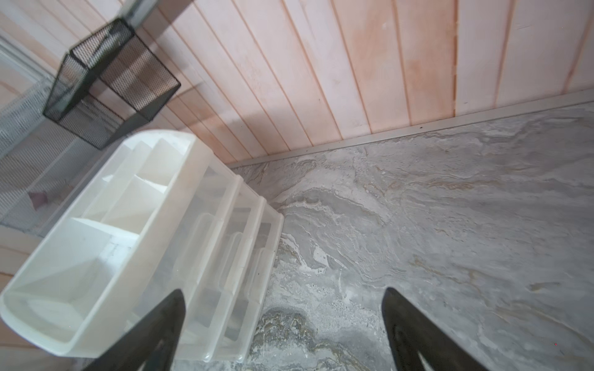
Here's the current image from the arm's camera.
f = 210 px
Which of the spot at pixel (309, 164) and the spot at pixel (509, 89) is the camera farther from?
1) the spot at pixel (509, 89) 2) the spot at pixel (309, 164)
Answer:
2) the spot at pixel (309, 164)
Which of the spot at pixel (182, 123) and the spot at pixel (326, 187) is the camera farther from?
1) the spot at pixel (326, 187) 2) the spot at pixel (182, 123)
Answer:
2) the spot at pixel (182, 123)
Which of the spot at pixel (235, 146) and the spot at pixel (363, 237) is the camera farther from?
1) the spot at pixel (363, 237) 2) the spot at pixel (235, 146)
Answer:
2) the spot at pixel (235, 146)
